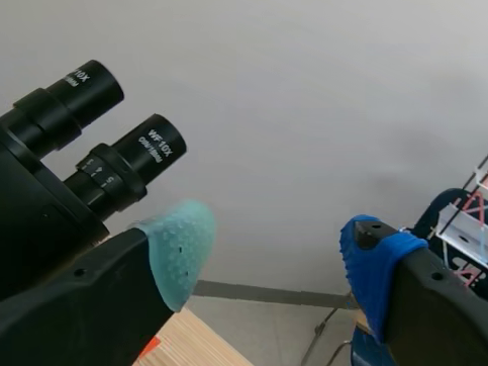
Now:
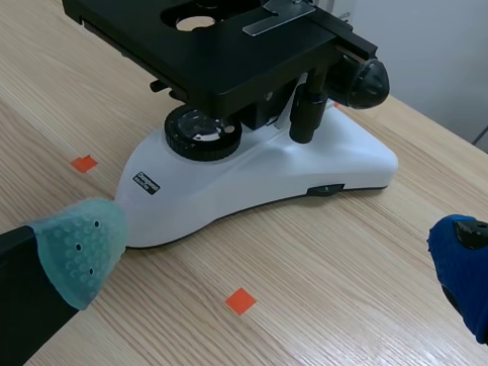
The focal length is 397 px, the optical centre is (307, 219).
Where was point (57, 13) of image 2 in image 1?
out of view
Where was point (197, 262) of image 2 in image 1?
out of view
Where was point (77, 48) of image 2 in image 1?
out of view
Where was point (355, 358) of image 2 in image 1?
out of view
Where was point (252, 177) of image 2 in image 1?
out of view
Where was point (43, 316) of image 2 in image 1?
on the gripper
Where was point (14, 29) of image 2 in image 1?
out of view
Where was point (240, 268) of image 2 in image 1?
out of view
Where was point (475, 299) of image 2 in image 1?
on the gripper
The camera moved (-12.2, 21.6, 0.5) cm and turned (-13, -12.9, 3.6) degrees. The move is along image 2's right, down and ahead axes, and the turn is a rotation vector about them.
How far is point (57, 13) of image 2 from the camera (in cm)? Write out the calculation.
In image 1: out of view, so can't triangulate
Estimated depth ≈ 53.6 cm
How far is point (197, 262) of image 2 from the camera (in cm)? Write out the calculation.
In image 1: out of view, so can't triangulate
Estimated depth ≈ 35.5 cm
